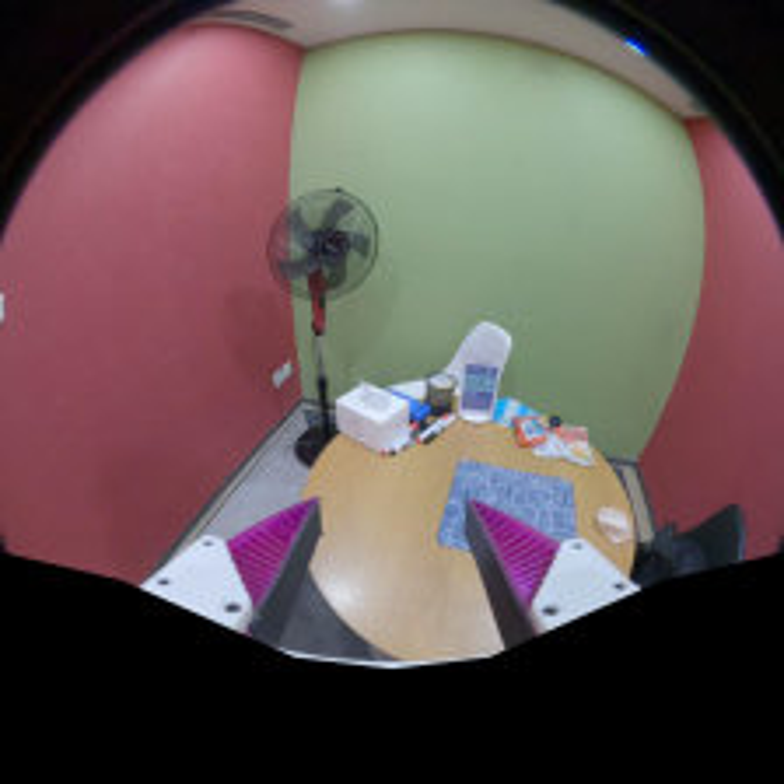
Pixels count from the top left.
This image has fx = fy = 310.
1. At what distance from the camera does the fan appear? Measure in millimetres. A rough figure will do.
1000
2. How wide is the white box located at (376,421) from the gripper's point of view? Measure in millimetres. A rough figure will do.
174
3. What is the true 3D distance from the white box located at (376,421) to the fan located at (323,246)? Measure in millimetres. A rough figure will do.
698
